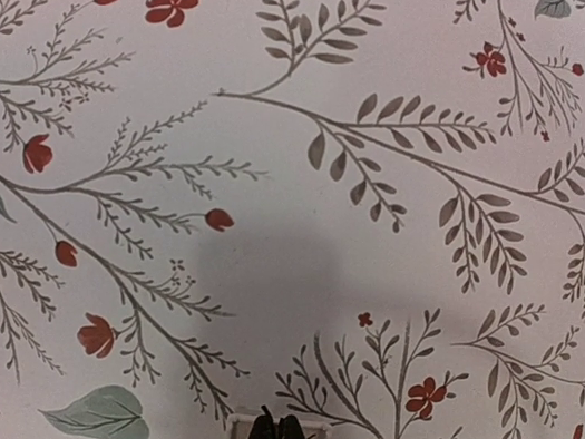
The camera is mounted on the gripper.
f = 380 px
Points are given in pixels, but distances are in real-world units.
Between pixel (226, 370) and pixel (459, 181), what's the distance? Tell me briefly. 8.6 cm
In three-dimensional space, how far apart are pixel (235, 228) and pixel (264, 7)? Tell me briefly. approx 6.8 cm
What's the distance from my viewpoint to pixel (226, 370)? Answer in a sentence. It's about 9.4 cm away.
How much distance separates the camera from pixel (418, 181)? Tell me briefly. Somewhere near 10.5 cm.
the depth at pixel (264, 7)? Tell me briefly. Estimated at 10.4 cm.
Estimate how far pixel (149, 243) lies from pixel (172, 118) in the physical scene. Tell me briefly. Close to 3.4 cm.
